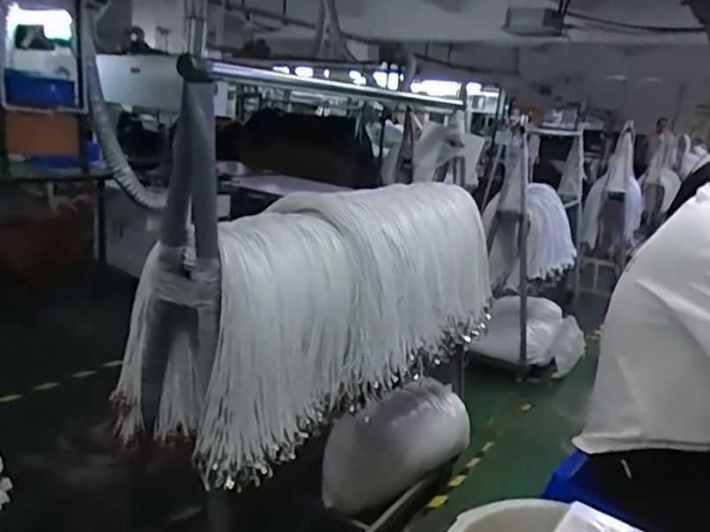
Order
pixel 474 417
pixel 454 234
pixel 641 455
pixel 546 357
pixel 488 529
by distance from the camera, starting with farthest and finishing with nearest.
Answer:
1. pixel 546 357
2. pixel 474 417
3. pixel 454 234
4. pixel 641 455
5. pixel 488 529

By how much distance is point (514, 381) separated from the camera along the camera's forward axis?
2648 millimetres

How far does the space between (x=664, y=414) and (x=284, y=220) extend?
0.794m

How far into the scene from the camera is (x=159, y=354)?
114.9cm

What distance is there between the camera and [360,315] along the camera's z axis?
48.59 inches

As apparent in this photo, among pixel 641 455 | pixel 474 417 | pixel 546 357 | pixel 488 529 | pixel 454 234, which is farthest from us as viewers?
pixel 546 357

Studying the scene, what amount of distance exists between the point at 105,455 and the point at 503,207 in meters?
1.780

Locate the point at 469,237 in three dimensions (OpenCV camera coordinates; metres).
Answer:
(0.313, -0.079, 1.615)

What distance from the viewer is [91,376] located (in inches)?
93.95

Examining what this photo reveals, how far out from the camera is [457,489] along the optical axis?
197.8 cm

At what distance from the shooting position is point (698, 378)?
103.4cm

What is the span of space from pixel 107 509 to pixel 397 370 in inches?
36.56

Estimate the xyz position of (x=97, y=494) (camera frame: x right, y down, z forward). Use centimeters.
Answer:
(-71.1, 63.1, 162.4)

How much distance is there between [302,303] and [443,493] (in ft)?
3.705

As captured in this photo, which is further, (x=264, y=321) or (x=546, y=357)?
(x=546, y=357)

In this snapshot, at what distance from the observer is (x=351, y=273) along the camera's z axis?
122.3cm

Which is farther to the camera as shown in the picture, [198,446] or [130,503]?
[130,503]

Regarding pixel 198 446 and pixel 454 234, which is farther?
pixel 454 234

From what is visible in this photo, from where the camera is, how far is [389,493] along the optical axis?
1.743 m

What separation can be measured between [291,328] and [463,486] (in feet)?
3.895

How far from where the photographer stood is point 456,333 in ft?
5.041

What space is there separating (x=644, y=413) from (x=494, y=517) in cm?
33.2

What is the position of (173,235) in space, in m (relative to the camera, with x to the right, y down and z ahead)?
(-0.338, -0.056, 1.092)
